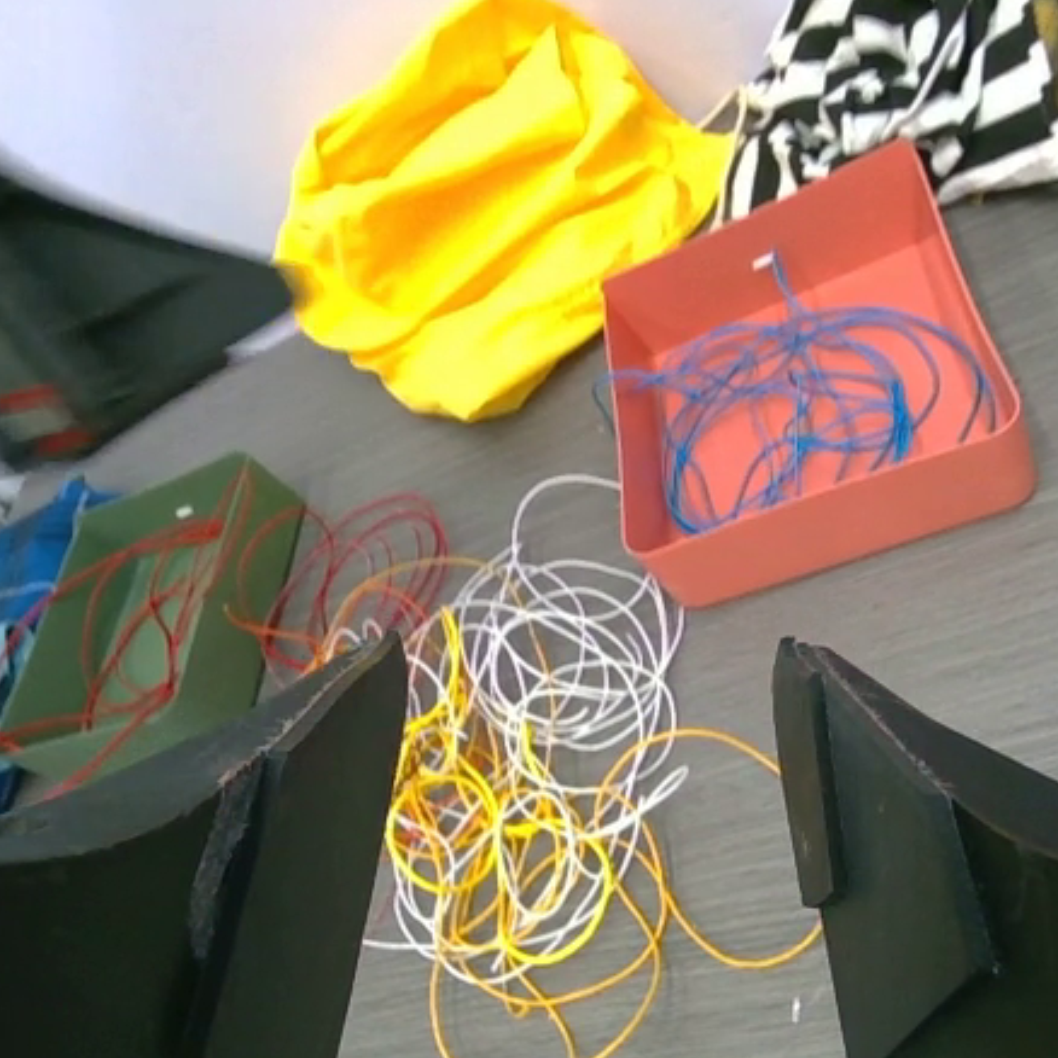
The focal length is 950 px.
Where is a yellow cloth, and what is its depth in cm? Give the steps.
Location: (515, 170)
Opposite edges: (344, 348), (625, 53)
Apparent size = sqrt((625 - 344)**2 + (348 - 53)**2) = 407 px
True size ~ 28.0 cm
Depth = focal length * true size / apparent size = 950 * 28.0 / 407 = 65.4 cm
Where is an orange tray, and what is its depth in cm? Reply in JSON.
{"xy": [858, 237], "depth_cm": 52.7}
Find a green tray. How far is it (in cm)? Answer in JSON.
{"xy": [221, 660], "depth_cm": 59.1}
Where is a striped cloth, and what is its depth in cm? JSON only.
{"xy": [875, 61], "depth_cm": 50.9}
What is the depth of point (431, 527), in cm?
61.4
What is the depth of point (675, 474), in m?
0.53
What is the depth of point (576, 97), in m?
0.59
